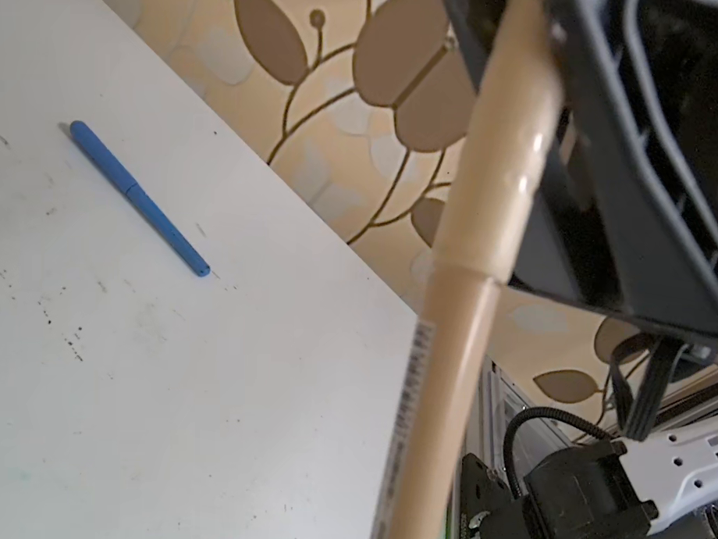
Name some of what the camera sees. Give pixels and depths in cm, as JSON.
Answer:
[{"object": "tan pen", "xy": [431, 400], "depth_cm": 7.1}]

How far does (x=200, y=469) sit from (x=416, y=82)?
0.449 m

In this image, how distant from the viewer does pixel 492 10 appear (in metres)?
0.084

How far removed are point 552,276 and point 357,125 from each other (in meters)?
0.533

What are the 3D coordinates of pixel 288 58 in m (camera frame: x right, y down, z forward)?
(-0.078, -0.212, 0.617)

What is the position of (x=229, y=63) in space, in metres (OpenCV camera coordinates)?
(-0.146, -0.211, 0.630)

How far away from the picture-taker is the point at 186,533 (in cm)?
28.0

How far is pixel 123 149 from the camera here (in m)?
0.442

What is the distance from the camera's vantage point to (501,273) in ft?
0.243

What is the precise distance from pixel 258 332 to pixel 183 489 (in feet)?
0.487

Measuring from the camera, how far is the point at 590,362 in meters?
0.705

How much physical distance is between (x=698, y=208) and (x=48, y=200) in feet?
1.238

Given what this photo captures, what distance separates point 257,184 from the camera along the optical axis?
1.826 feet

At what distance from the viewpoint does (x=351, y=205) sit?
673 millimetres

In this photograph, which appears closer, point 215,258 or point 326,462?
point 326,462

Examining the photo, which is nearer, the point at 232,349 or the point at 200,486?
the point at 200,486

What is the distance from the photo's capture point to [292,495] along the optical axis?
0.347 meters

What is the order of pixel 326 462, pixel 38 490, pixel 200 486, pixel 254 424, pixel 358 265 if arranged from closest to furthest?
pixel 38 490 → pixel 200 486 → pixel 254 424 → pixel 326 462 → pixel 358 265
